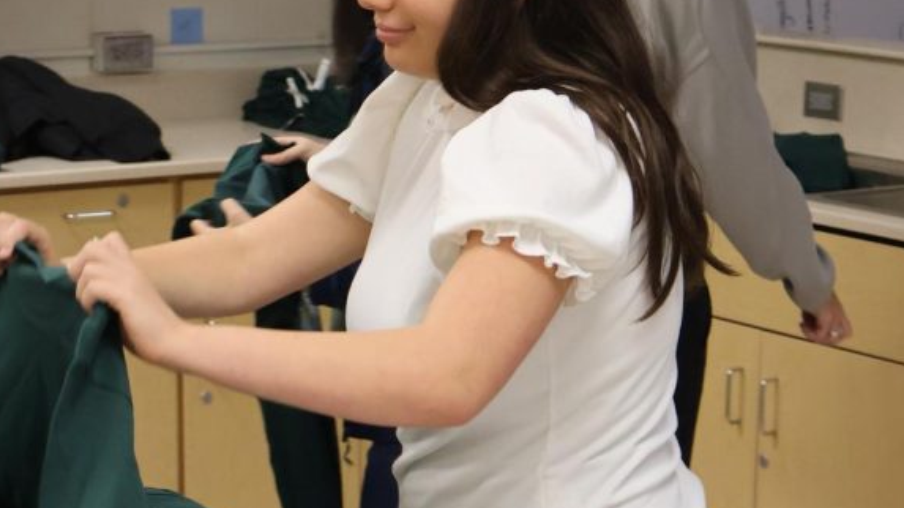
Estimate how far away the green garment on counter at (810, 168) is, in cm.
403.1
